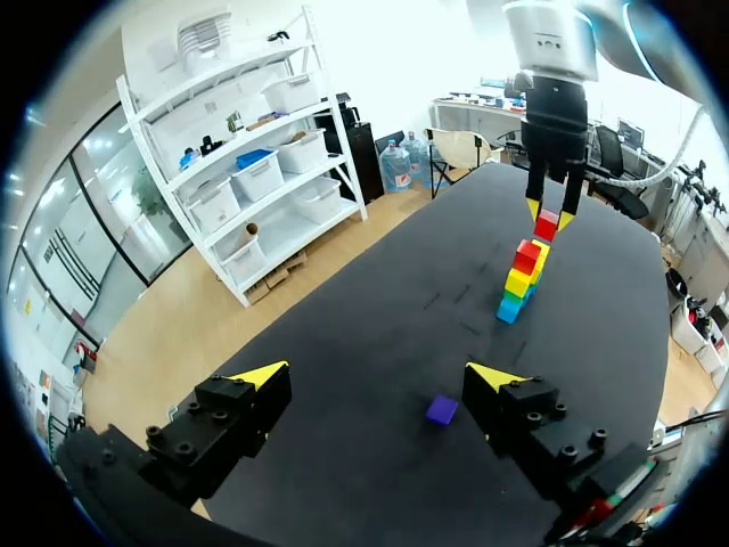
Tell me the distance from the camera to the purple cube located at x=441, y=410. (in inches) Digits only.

9.4

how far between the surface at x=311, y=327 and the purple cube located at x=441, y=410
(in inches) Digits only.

9.7

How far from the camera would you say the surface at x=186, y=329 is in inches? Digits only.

56.4

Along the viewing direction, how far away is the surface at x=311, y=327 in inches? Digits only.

15.3

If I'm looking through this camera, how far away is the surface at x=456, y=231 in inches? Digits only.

19.1

